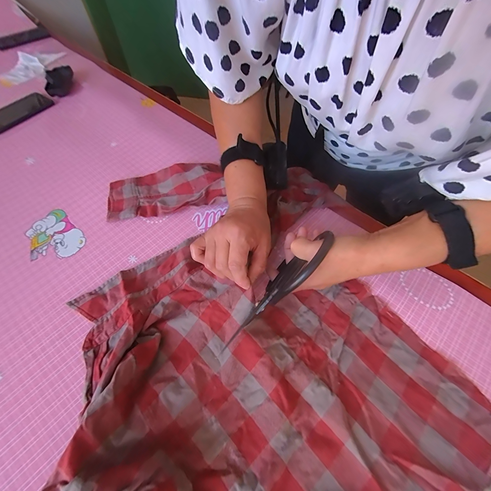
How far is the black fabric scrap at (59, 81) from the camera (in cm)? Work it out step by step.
Endpoints: (60, 66), (60, 97)
Actual size ≈ 8.0 cm
Apparent size = 97 - 66 = 31 px
Focal length ≈ 240 px
Distance = focal length * actual size / apparent size = 240 * 8.0 / 31 = 61.9 cm
